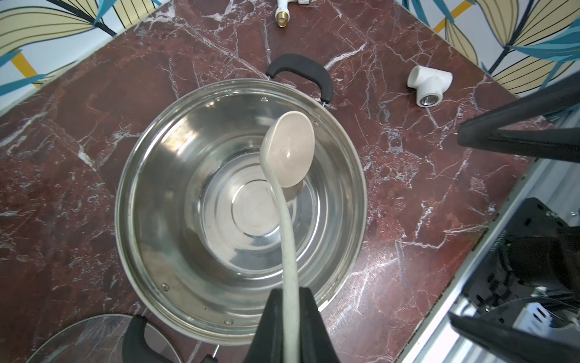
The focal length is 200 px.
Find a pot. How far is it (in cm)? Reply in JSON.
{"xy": [196, 217], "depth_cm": 30.0}
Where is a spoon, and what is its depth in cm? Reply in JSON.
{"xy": [287, 150], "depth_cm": 25.7}
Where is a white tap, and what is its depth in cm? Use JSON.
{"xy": [282, 14], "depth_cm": 39.0}
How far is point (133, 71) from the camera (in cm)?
37.6
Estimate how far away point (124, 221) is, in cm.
20.5
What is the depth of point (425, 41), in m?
0.415
